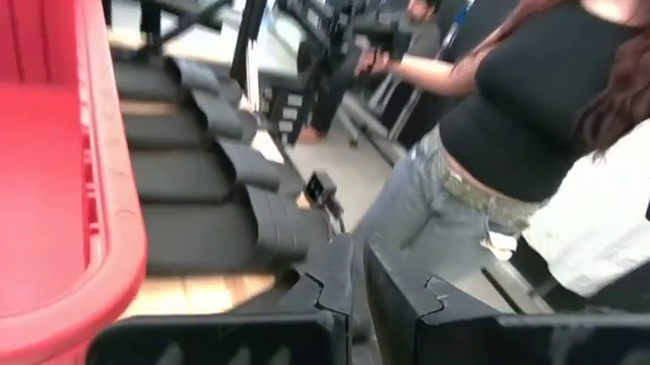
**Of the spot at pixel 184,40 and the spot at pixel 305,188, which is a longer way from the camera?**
The spot at pixel 184,40.

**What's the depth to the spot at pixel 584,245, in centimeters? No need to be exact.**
About 178cm.

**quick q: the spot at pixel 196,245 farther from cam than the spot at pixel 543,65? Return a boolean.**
False

